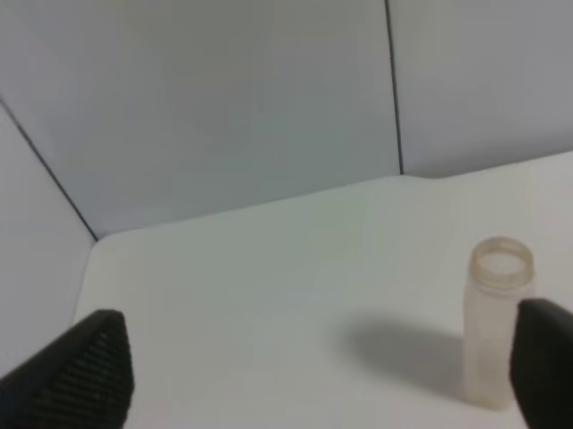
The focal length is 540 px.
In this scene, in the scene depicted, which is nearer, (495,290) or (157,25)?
(495,290)

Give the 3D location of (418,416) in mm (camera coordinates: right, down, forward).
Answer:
(100, 154, 413)

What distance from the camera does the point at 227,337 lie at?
50.6 centimetres

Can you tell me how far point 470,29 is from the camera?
1.717ft

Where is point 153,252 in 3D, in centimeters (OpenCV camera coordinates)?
(-15.0, 4.7, 62.0)

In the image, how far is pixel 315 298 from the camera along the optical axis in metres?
0.520

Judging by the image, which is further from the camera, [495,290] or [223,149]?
[223,149]

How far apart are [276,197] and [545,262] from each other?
11.56 inches

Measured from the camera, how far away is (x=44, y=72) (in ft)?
1.740

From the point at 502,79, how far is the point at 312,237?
0.253 meters

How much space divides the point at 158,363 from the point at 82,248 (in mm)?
213

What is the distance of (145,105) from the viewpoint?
557 mm

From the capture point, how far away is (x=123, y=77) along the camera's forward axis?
1.759ft

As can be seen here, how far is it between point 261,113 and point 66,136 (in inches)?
8.16

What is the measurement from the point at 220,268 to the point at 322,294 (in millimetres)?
120

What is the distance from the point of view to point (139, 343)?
20.53 inches

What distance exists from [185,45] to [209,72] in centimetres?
3.5

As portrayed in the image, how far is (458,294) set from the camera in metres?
0.491

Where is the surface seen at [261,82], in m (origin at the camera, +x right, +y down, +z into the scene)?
(-0.024, -0.130, 0.548)

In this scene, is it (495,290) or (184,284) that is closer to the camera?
(495,290)

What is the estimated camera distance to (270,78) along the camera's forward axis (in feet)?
1.787
